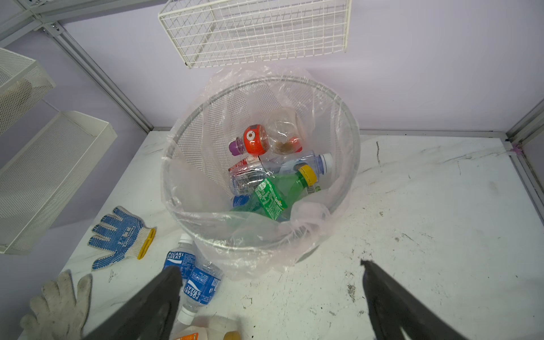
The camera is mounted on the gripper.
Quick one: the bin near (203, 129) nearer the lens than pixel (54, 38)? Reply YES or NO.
YES.

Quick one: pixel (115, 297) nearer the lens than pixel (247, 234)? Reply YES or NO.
NO.

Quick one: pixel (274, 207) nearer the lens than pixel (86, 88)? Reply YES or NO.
YES.

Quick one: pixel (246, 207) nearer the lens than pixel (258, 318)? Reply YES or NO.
YES.

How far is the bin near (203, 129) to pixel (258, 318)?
Roughly 14 inches.

